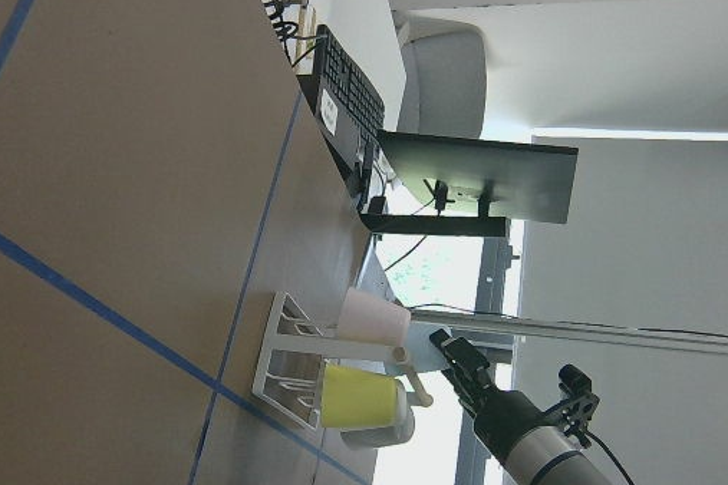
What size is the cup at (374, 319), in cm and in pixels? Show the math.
Real size ≈ 8.3 cm
Endpoints: (340, 311), (407, 328)
Size in pixels = √((407 - 340)² + (328 - 311)²) = 69 px
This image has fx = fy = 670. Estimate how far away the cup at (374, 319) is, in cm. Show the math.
Depth = focal length × real size / size in pixels = 670 × 8.3 / 69 = 80.6 cm
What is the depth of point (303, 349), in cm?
79.6
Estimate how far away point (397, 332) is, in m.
0.81
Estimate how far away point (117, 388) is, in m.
0.54
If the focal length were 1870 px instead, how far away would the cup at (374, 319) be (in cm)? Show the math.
Depth = focal length × real size / size in pixels = 1870 × 8.3 / 69 = 224.9 cm
